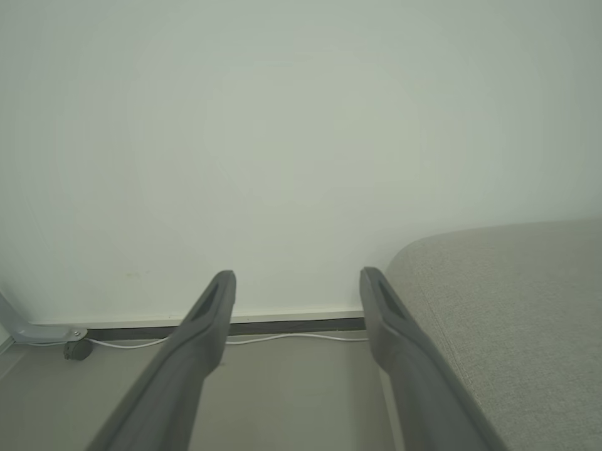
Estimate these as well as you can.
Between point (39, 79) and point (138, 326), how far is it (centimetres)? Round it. 60 centimetres
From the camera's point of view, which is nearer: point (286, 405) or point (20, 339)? point (286, 405)
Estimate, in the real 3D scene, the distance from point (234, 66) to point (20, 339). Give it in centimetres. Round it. 90 centimetres
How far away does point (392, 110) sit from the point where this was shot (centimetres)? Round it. 55 centimetres
